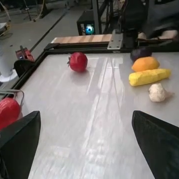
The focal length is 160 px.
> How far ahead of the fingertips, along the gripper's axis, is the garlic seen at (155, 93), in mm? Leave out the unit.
275
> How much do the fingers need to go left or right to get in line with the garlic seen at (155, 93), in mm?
right 197
